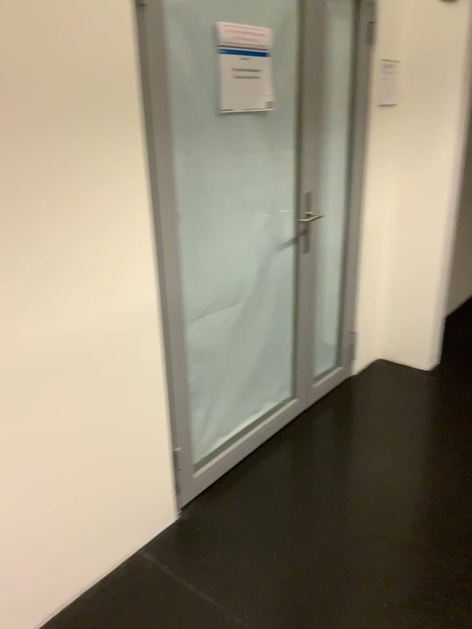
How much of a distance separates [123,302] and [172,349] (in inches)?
12.6

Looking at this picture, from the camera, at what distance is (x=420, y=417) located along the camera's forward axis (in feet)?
8.78

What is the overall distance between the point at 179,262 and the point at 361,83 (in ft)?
4.59

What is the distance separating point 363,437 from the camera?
8.30ft

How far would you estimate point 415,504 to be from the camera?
6.89 feet

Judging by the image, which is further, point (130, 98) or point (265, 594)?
point (265, 594)

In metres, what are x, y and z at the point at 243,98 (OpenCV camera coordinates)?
(0.03, -0.78, 1.95)

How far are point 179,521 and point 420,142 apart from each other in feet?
7.30

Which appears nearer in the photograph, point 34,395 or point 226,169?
point 34,395

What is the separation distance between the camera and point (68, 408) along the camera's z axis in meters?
1.55

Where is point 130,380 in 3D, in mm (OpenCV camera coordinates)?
(-348, 243, 1746)

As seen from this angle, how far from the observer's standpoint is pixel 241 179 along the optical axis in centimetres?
206

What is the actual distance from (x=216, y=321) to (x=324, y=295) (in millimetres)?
908

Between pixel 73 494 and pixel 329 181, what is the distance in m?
1.78

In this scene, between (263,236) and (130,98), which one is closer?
(130,98)

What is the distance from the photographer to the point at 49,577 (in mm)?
1621

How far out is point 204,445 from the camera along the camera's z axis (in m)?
2.23

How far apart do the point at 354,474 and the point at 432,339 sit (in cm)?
125

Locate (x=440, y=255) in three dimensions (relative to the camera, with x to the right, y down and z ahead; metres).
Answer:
(1.18, -0.30, 3.02)

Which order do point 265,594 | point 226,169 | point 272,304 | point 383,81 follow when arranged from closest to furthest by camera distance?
point 265,594, point 226,169, point 272,304, point 383,81

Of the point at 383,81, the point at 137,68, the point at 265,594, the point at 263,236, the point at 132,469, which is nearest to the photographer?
the point at 137,68

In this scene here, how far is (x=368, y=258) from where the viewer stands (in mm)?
2971

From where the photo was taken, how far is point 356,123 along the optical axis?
2.62 m
